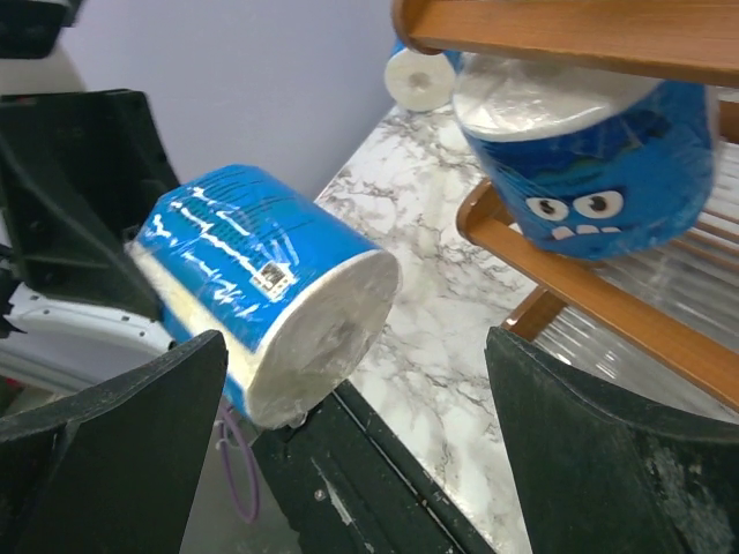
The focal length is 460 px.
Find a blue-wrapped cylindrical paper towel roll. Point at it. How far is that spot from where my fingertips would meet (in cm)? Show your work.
Where the fingertips would meet: pixel (353, 339), depth ≈ 14.9 cm
Blue-wrapped cylindrical paper towel roll: pixel (598, 158), depth ≈ 19.5 cm
Ahead = object depth - fingertip depth = 19.5 - 14.9 = 4.6 cm
Right of the fingertips ≈ 10.4 cm
Down from the fingertips ≈ -7.2 cm
Total distance = √(ahead² + right² + down²) = √(4.6² + 10.4² + (-7.2)²) = 13.5 cm
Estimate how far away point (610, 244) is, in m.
0.239
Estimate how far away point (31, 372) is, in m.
0.694
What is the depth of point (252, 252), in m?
0.200
